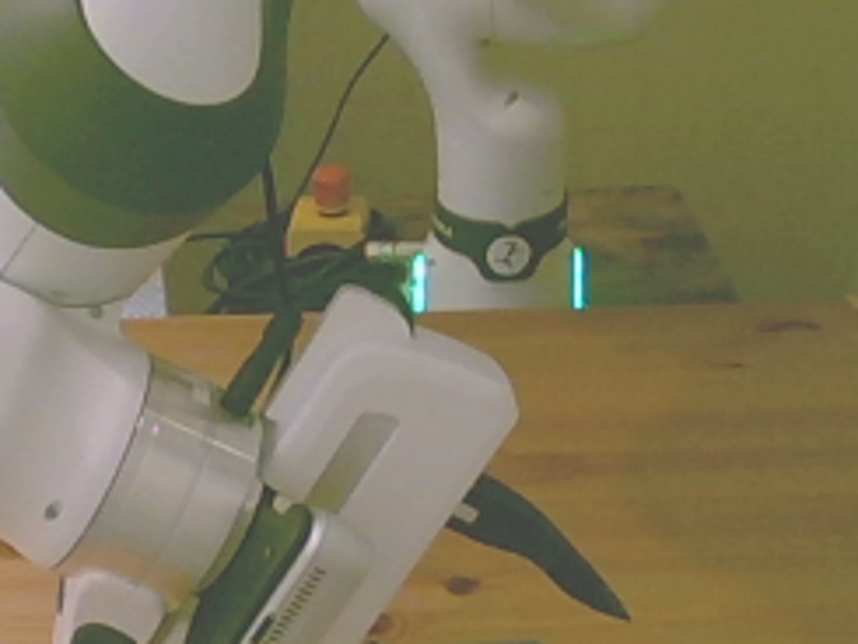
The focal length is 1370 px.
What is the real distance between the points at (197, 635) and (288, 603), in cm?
3.7
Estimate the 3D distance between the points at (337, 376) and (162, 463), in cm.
6.8
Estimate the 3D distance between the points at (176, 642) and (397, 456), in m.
0.107
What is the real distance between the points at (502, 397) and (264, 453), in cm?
8.8
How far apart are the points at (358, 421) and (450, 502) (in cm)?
4.9
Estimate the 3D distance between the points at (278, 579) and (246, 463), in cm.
5.9
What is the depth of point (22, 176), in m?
0.436
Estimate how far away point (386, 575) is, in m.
0.520
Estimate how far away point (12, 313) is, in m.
0.459
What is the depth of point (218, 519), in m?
0.474
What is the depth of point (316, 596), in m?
0.520
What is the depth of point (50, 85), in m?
0.413
